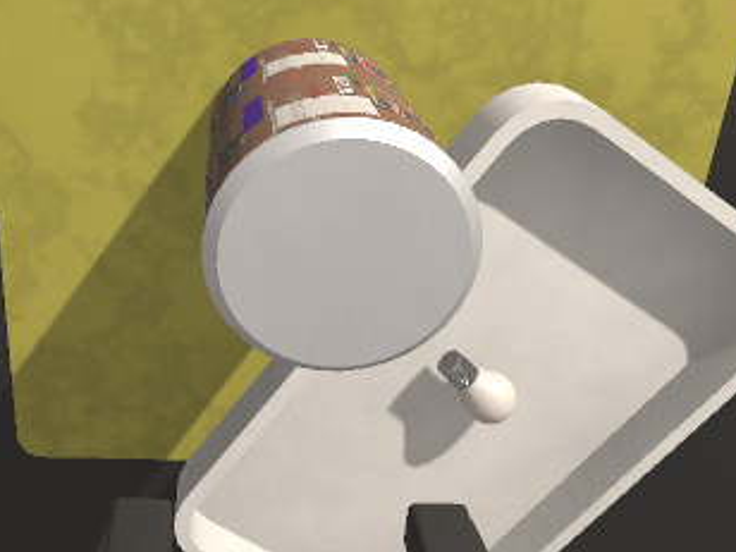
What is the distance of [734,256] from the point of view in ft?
1.18

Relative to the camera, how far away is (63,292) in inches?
12.64

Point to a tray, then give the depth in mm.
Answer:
(546, 311), 358 mm

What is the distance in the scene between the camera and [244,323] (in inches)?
8.47

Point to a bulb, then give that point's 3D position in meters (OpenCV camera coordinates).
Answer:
(479,388), at (0.043, 0.045, 0.348)

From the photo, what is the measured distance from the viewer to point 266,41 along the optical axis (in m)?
0.29

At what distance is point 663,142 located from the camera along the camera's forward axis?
0.33 meters

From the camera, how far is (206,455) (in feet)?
1.17

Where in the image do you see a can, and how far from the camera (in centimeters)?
(333,211), 20.4 centimeters

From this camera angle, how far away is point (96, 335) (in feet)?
1.09

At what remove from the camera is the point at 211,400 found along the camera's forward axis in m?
0.36
